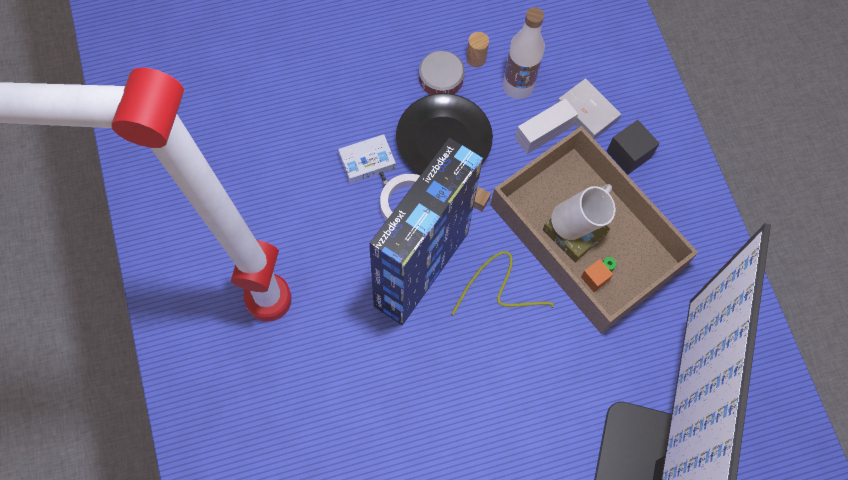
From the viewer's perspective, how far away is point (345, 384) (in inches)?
63.16

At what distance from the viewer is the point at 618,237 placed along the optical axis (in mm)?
1708

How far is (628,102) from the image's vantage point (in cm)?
180.9

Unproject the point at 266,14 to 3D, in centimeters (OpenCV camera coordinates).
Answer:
(-30.3, -43.4, 185.5)

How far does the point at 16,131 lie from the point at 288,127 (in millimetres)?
1150

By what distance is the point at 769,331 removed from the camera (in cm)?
165.8

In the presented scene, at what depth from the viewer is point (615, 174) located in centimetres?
169.2

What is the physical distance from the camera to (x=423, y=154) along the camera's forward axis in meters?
1.754

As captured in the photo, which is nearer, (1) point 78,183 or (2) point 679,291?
(2) point 679,291

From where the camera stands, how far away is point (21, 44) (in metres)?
2.654

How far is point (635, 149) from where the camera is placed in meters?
1.708

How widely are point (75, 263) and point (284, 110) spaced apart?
0.949 meters

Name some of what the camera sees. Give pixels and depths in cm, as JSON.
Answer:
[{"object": "box", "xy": [367, 158], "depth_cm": 172.7}, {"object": "cube", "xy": [481, 199], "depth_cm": 170.0}]

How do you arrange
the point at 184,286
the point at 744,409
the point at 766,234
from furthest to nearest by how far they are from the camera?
the point at 184,286 > the point at 766,234 > the point at 744,409

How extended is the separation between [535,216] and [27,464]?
1.371 metres

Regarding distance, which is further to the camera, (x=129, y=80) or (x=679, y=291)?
(x=679, y=291)

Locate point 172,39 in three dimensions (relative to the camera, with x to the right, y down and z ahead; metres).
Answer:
(-0.477, -0.380, 1.829)

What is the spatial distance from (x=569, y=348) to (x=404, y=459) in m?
0.335
